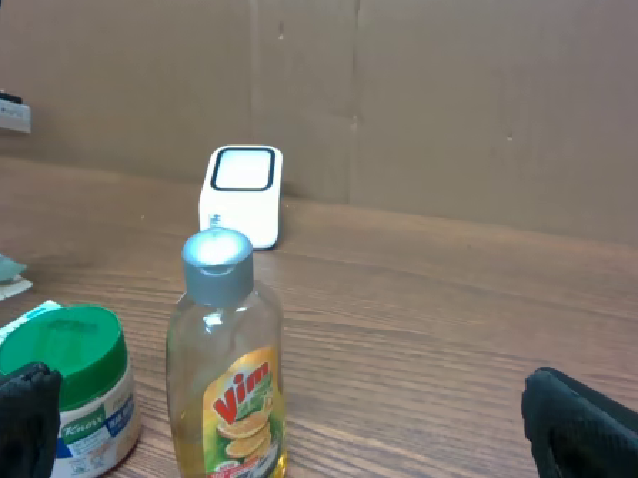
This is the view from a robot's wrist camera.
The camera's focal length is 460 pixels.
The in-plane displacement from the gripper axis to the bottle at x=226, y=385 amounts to 3.5 cm left and 8.6 cm down.
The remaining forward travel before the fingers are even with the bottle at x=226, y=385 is 8.8 cm.
